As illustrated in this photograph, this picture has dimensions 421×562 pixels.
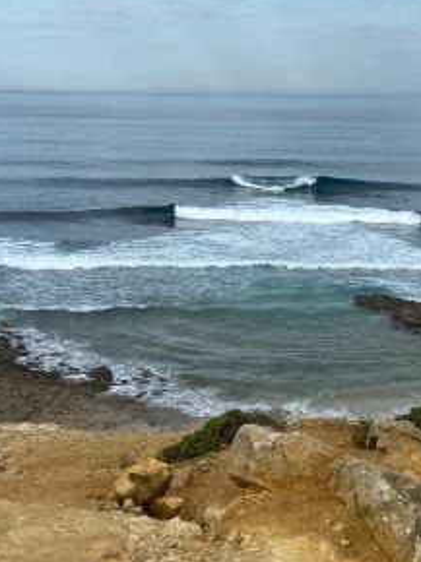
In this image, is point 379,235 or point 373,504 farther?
point 379,235

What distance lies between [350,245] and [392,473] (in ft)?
92.1

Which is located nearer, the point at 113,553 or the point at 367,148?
the point at 113,553

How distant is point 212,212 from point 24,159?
23100 millimetres

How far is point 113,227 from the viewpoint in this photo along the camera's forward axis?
3887 centimetres

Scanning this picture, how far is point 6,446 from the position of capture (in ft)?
44.6

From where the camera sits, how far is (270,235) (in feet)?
123

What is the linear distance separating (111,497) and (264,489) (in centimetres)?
200

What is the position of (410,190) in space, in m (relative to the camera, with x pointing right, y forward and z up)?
(12.10, 50.71, 5.48)

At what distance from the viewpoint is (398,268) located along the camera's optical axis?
31.5m

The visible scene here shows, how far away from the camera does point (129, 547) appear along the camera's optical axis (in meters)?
8.43

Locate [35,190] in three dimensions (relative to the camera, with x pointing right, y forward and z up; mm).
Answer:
(-9452, 48032, 4939)

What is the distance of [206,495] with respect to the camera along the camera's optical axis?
971 cm

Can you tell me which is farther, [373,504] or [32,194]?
[32,194]

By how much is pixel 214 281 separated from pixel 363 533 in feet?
67.1

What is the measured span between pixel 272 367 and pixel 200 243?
51.1ft

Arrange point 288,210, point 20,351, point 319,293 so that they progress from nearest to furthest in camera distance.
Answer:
1. point 20,351
2. point 319,293
3. point 288,210

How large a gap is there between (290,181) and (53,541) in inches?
1827

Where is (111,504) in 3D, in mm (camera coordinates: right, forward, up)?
(-1120, 9960, -2575)

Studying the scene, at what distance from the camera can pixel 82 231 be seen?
37.9 m

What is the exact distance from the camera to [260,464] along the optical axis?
9442 millimetres

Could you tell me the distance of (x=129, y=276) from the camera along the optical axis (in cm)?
2938

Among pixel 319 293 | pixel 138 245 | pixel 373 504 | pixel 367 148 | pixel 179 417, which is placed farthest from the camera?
pixel 367 148
